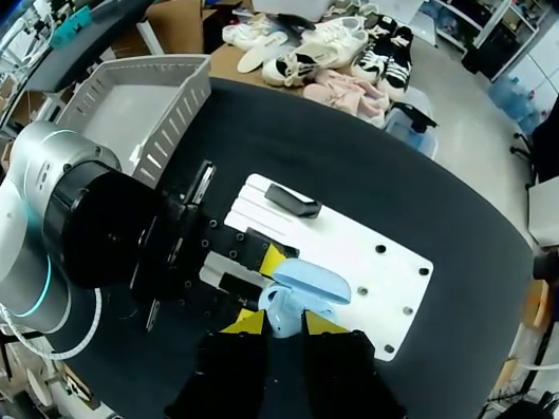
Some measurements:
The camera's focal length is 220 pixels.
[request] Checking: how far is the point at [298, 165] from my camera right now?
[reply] 31.1 cm.
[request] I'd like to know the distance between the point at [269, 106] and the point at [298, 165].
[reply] 11.9 cm.
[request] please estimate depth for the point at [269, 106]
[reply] 33.9 cm.
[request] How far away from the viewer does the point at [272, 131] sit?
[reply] 32.6 cm.
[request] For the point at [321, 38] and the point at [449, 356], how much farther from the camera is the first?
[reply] 37.9 cm.
